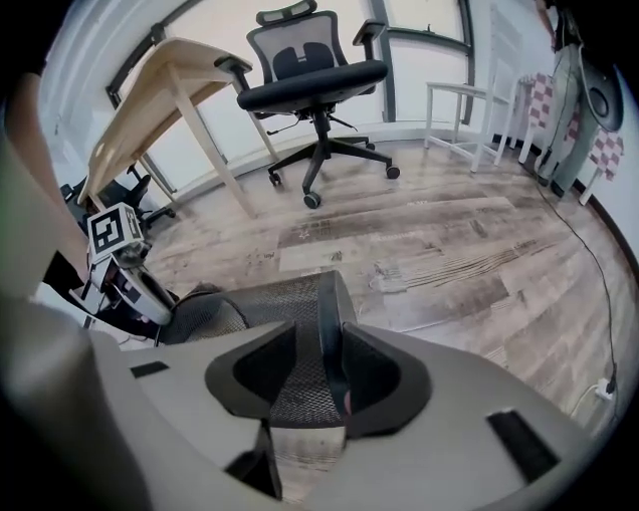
Checking: how far is the surface at [291, 251] from my camera right now? Tell me briefly.
Approximately 48.8 cm.
The surface at [426, 324] is how far from the camera? Tell me briefly.
Somewhere near 27.8 cm.
Guess how far the surface at [432, 325] is from the lens. Tell me briefly.
That's 27.2 cm.
What's the distance from my viewpoint to the surface at [259, 225]? Tell me briefly.
Its depth is about 61.5 cm.
As seen in the photo, which lies farther from the camera: the surface at [262, 164] or the surface at [276, 373]? Tell me briefly.
The farther one is the surface at [262, 164].
Find the distance between the surface at [291, 276] and the camera. Tell me briefly.
43.1 cm.
